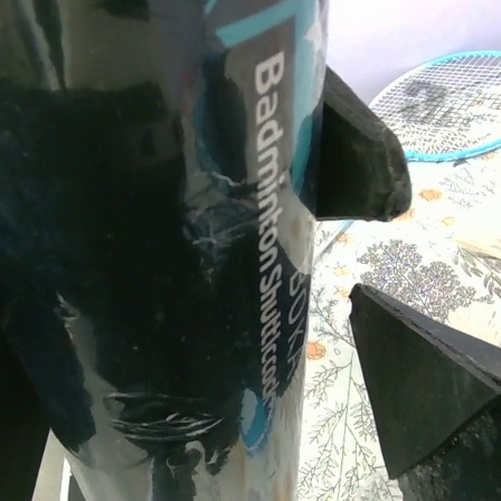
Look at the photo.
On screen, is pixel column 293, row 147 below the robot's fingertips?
no
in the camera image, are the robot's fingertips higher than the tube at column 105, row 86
no
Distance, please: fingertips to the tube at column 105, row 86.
102mm
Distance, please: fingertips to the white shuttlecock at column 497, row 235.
348mm
